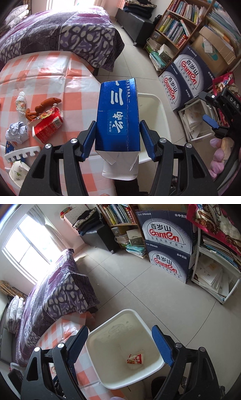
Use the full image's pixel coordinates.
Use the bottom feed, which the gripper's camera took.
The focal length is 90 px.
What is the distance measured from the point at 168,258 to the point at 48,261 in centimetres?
262.7

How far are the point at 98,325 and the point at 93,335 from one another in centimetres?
33.4

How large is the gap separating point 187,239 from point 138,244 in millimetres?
463

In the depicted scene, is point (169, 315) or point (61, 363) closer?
point (61, 363)

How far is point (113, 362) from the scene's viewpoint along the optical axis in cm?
36.1

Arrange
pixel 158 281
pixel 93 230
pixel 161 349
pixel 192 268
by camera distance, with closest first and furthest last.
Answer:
pixel 161 349 < pixel 192 268 < pixel 158 281 < pixel 93 230

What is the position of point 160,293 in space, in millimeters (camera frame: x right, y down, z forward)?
(266, -56, 571)

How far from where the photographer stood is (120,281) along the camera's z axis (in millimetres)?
774

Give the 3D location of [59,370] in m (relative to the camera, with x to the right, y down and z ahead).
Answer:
(-0.043, 0.047, 0.040)

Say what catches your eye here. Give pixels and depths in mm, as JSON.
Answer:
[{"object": "white bin", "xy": [105, 367], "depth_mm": 288}]

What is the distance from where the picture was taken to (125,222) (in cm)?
60.7

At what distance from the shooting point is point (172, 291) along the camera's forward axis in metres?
0.545

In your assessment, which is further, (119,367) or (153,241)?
(153,241)

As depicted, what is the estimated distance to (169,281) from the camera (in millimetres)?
585

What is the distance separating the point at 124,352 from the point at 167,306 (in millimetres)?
362

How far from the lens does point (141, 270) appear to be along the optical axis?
2.413 feet

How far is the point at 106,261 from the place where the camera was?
3.403 ft

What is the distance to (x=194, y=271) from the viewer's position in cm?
41.4
